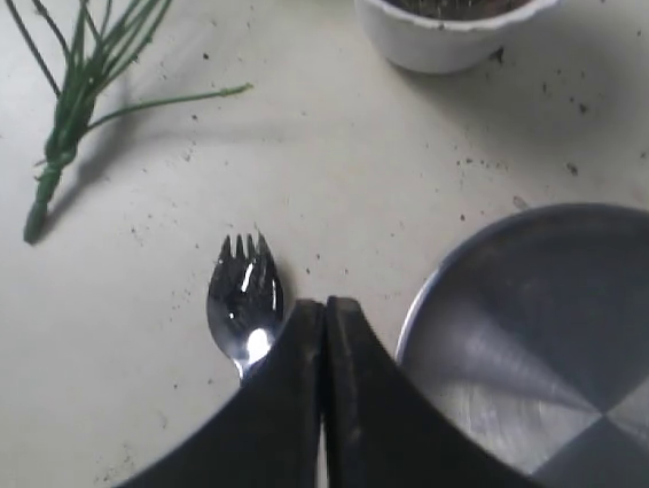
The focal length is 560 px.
* **the white scalloped pot @ (459, 28) height off gripper centerline, wrist view:** up 5.1 cm
* **the round steel plate @ (561, 339)/the steel spoon @ (247, 306) closer to jaws:** the steel spoon
* **the white scalloped pot @ (459, 28) depth estimate:** 24.9 cm
* **the white scalloped pot @ (459, 28) left/right of gripper:** right
